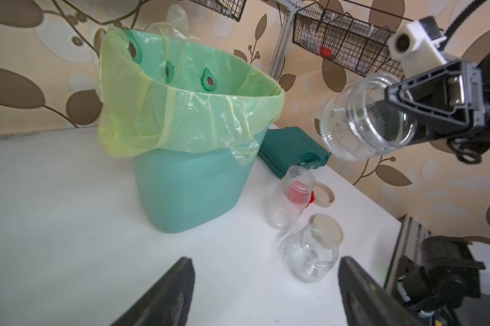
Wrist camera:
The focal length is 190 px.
The move that takes the tool tip to the held jar @ (347, 124), in its own frame, is 3 inches to the right, 1 inch up and 5 inches forward.
The gap from the gripper tips to the tall jar @ (289, 202) is around 11 inches.
